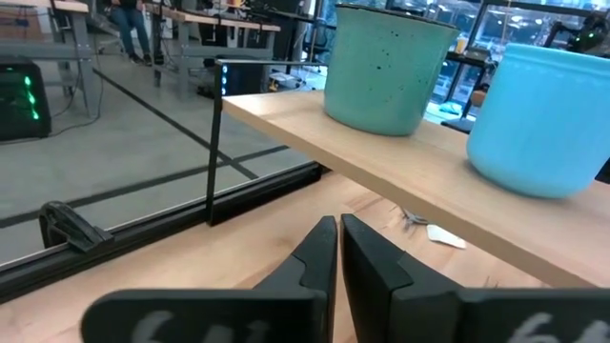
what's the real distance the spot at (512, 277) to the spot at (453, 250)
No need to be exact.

approx. 7 centimetres

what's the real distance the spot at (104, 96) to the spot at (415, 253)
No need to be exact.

approx. 348 centimetres

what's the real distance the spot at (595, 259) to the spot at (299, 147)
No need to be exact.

approx. 19 centimetres

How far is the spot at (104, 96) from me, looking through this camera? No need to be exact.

approx. 299 centimetres

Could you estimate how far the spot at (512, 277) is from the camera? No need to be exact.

approx. 37 centimetres

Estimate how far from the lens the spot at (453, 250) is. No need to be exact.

approx. 40 centimetres

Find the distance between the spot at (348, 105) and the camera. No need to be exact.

approx. 28 centimetres

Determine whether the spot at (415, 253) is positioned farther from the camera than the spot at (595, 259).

yes

